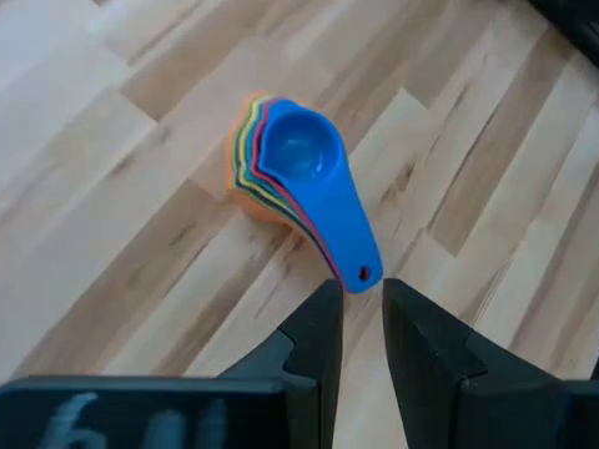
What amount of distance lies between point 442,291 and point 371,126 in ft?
0.53

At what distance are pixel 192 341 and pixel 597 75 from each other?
20.42 inches

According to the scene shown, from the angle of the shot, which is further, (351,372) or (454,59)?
(454,59)

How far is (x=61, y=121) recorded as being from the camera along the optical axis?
0.30m

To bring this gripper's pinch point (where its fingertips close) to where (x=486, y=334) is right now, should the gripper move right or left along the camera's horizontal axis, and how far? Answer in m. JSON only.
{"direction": "right", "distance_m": 0.150}

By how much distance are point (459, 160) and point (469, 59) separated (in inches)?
4.47

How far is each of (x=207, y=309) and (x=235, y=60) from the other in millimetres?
205

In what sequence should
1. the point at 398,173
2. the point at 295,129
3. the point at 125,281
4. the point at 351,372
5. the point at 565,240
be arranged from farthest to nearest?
the point at 565,240 → the point at 398,173 → the point at 351,372 → the point at 125,281 → the point at 295,129

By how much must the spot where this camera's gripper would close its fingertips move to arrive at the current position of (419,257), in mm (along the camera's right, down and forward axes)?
(88, 9, 241)

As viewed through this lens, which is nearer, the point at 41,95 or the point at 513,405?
the point at 513,405

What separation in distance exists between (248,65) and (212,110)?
0.05 meters

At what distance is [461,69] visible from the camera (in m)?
0.40

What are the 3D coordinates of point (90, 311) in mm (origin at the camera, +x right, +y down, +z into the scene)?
(-142, 59, 285)

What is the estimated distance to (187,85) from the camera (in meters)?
0.33

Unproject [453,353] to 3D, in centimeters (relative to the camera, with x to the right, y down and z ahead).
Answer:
(2.5, 2.1, 6.4)

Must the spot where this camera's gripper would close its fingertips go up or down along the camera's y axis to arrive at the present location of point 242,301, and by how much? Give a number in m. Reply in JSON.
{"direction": "down", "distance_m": 0.038}

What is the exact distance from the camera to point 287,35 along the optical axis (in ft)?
1.18

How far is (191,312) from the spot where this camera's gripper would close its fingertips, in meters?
0.22

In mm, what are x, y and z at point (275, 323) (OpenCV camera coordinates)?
(-18, 76, 311)

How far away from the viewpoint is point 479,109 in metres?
0.40

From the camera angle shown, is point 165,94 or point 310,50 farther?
point 310,50

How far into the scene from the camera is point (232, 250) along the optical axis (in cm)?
31.4

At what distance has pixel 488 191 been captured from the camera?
1.242 ft

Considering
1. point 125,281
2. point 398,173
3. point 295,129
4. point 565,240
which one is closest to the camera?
point 295,129

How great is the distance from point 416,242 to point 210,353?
192mm

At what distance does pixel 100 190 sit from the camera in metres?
0.30

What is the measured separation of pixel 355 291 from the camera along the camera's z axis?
267 millimetres
